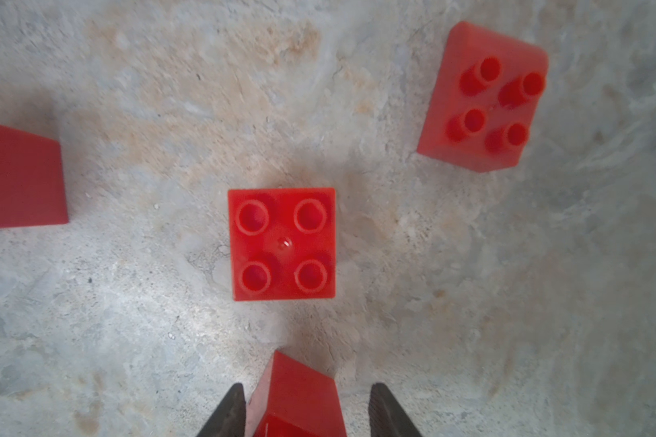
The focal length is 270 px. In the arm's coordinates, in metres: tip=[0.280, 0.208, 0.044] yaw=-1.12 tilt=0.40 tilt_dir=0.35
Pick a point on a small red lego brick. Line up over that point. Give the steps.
Small red lego brick: at (280, 220)
Spot straight below the gripper: (307, 351)
Error right in the image ≈ -0.010 m
Error up in the image ≈ 0.057 m
Image right, in the arm's axes = (cos(yaw), sin(yaw)) = (cos(-1.12), sin(-1.12)) = (0.436, -0.900)
Image up, in the arm's axes = (-sin(yaw), cos(yaw)) = (0.900, 0.436)
Move = error right * image right + error up * image up = -0.010 * (0.436, -0.900) + 0.057 * (0.900, 0.436) = (0.047, 0.034) m
Target = tip + move = (0.280, 0.208) + (0.047, 0.034) = (0.327, 0.242) m
Length of the move = sqrt(0.047^2 + 0.034^2) = 0.058 m
Lined up to begin with (within 0.02 m)? 0.058 >= 0.02, so no
